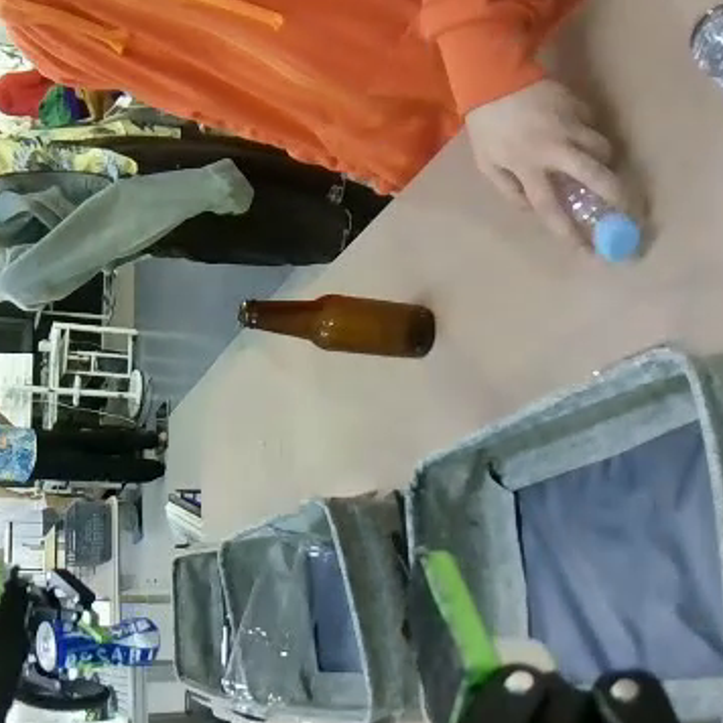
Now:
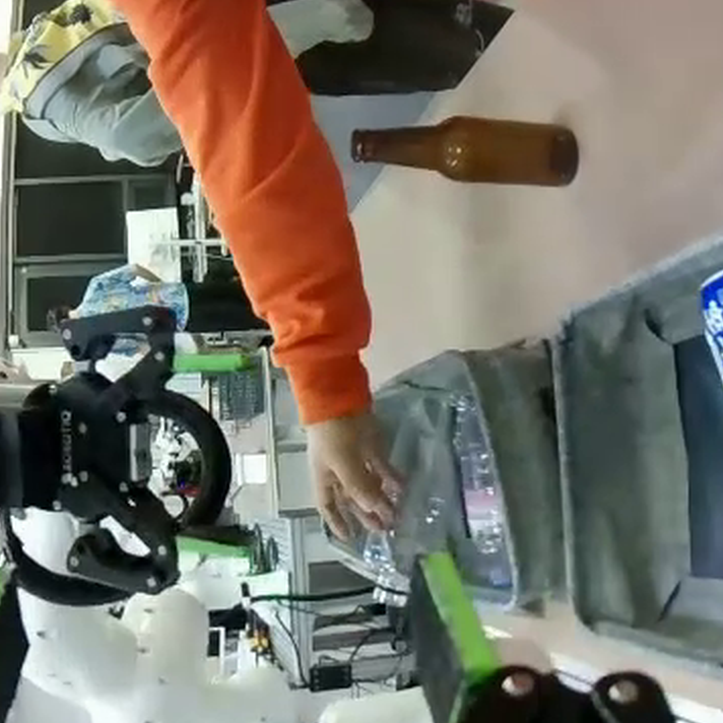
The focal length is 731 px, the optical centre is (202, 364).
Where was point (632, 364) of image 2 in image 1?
[477, 509]
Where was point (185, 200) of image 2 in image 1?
[42, 347]
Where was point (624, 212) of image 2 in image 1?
[473, 381]
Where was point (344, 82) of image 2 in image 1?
[221, 251]
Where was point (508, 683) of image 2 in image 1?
on the gripper
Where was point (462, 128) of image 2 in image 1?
[334, 305]
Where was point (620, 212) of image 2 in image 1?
[469, 381]
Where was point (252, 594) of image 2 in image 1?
out of view
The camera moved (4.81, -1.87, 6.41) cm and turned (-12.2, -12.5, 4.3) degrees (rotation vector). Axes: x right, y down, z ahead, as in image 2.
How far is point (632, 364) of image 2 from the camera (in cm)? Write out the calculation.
In image 1: (477, 509)
Lens distortion: too large to triangulate
Estimated depth ≈ 45.5 cm
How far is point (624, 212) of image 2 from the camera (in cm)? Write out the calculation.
In image 1: (473, 381)
Lens distortion: too large to triangulate
Estimated depth ≈ 48.2 cm
